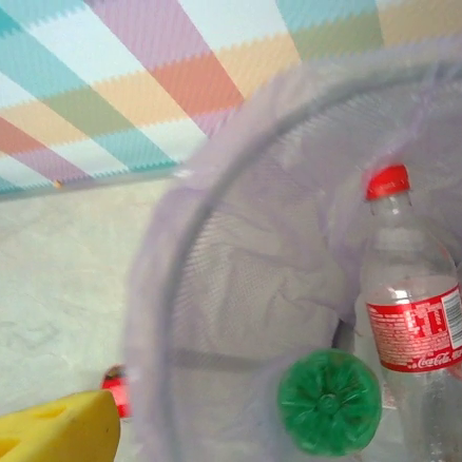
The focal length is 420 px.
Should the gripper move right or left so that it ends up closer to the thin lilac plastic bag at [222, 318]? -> left
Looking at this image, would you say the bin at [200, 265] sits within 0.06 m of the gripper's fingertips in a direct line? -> no
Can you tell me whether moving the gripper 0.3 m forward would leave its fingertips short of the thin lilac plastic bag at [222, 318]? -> no
